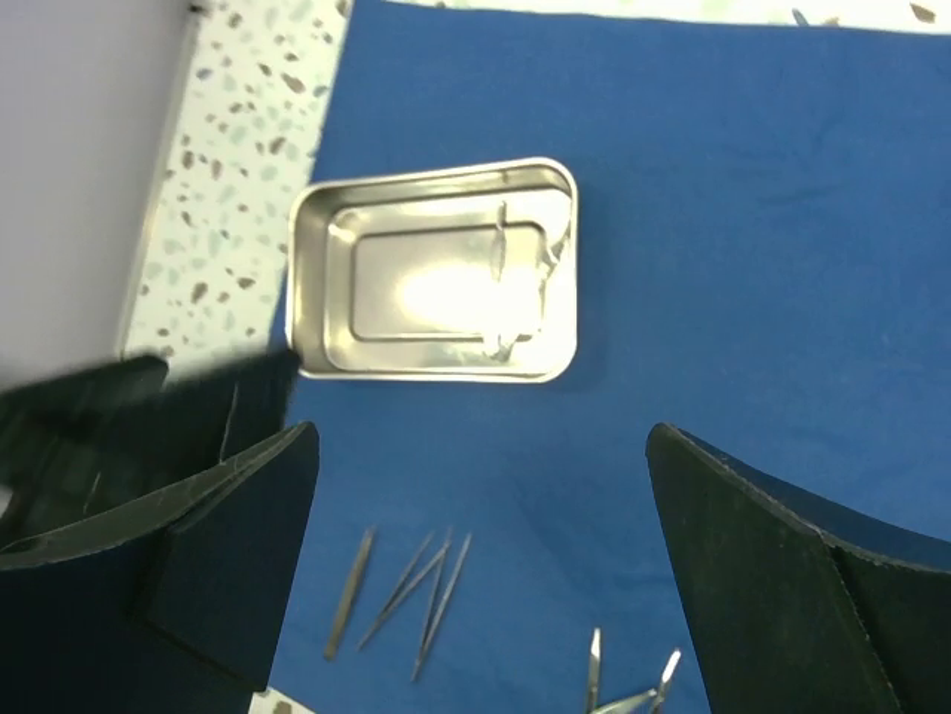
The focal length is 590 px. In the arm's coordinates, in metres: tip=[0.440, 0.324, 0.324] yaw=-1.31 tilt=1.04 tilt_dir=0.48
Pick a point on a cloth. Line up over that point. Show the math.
Cloth: at (764, 249)
Where the gripper would land: (626, 439)
Gap right in the picture ≈ 0.098 m
Gap up in the picture ≈ 0.130 m
Picture right, in the arm's axes = (cos(yaw), sin(yaw)) = (cos(-1.31), sin(-1.31)) = (0.258, -0.966)
Picture up, in the arm's axes = (-sin(yaw), cos(yaw)) = (0.966, 0.258)
Move = gap right × picture right + gap up × picture up = 0.098 × (0.258, -0.966) + 0.130 × (0.966, 0.258) = (0.151, -0.061) m
Target = tip + move = (0.440, 0.324) + (0.151, -0.061) = (0.591, 0.263) m
Distance to move = √(0.151² + (-0.061)²) = 0.163 m
Lined up before the move (within 0.02 m)? 0.163 ≥ 0.02, so no
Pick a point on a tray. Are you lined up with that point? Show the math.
Tray: at (434, 274)
Where the gripper would land: (626, 439)
Gap right in the picture ≈ -0.151 m
Gap up in the picture ≈ 0.136 m
Picture right, in the arm's axes = (cos(yaw), sin(yaw)) = (cos(-1.31), sin(-1.31)) = (0.258, -0.966)
Picture up, in the arm's axes = (-sin(yaw), cos(yaw)) = (0.966, 0.258)
Move = gap right × picture right + gap up × picture up = -0.151 × (0.258, -0.966) + 0.136 × (0.966, 0.258) = (0.092, 0.181) m
Target = tip + move = (0.440, 0.324) + (0.092, 0.181) = (0.532, 0.505) m
Distance to move = √(0.092² + 0.181²) = 0.203 m
Lined up (within 0.02 m)? 0.203 ≥ 0.02, so no
